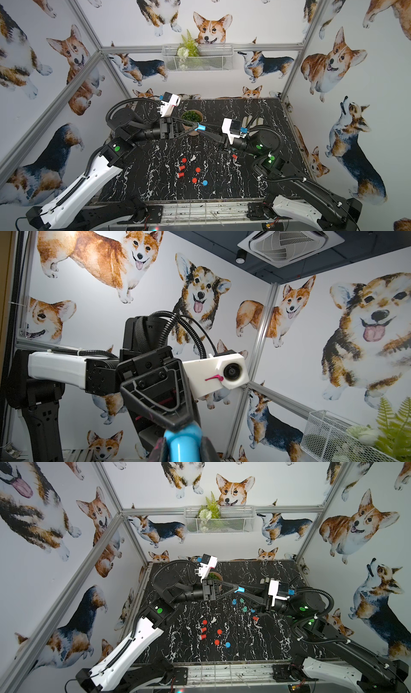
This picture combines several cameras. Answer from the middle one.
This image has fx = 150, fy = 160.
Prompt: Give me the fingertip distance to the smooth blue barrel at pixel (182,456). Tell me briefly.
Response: About 1.6cm from the smooth blue barrel at pixel (182,456).

